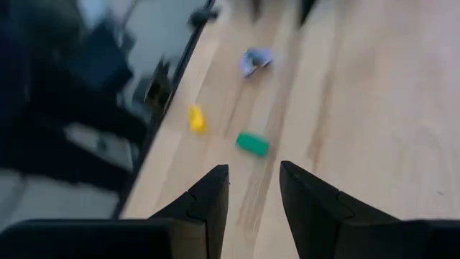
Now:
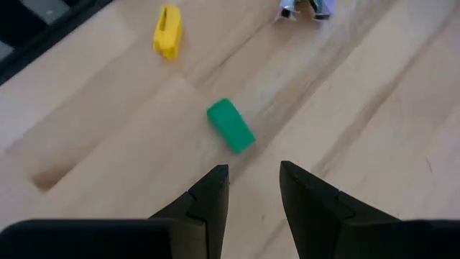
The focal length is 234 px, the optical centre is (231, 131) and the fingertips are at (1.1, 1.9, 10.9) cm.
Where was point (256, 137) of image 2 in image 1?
[269, 143]
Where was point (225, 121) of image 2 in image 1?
[249, 144]
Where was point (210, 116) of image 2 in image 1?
[238, 145]
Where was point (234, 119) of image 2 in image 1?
[252, 141]
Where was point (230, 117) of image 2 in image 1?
[250, 142]
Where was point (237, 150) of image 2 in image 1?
[263, 154]
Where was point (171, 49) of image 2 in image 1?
[202, 125]
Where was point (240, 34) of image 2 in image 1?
[232, 98]
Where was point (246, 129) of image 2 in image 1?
[262, 142]
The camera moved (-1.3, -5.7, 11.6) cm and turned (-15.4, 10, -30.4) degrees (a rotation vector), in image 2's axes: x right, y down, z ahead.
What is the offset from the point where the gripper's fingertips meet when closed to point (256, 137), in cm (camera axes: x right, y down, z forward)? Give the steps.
Match in image 1: (269, 143)
Lens distortion: small
Corrected for the turn = (269, 143) rotated by (15.4, -10, 30.4) degrees = (235, 89)
Parallax in y = 89 - 137 = -48 px
Pixels from centre = 89 - 131 = -42 px
Depth = (focal length * move down - pixels from centre * move ahead) / parallax = (234 * (-5.7) - (-42) * 11.6) / (-48) = (-1333.8 - (-487.2)) / (-48) = -846.6 / (-48) = 17.6 cm
Right of the camera = (x - centre x) * depth / focal length = (256 - 231) * 17.6 / 234 = 1.9 cm
Down from the camera = (y - centre y) * depth / focal length = (137 - 131) * 17.6 / 234 = 0.5 cm
Offset = (right, down, depth) - fingertips = (1.9, 0.5, 17.6) - (1.1, 1.9, 10.9) = (0.8, -1.4, 6.7) cm
Is that point where the fingertips would close? no
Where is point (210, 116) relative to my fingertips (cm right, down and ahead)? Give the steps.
Match in image 1: (238, 145)
Lens distortion: small
Corrected for the turn = (238, 145) rotated by (15.4, -10, 30.4) degrees = (207, 75)
Parallax in y = 75 - 116 = -41 px
Pixels from centre = 75 - 131 = -56 px
Depth = (focal length * move down - pixels from centre * move ahead) / parallax = (234 * (-5.7) - (-56) * 11.6) / (-41) = (-1333.8 - (-649.6)) / (-41) = -684.2 / (-41) = 16.7 cm
Right of the camera = (x - centre x) * depth / focal length = (210 - 231) * 16.7 / 234 = -1.5 cm
Down from the camera = (y - centre y) * depth / focal length = (116 - 131) * 16.7 / 234 = -1.1 cm
Offset = (right, down, depth) - fingertips = (-1.5, -1.1, 16.7) - (1.1, 1.9, 10.9) = (-2.6, -3.0, 5.8) cm
Is that point where the fingertips would close? no
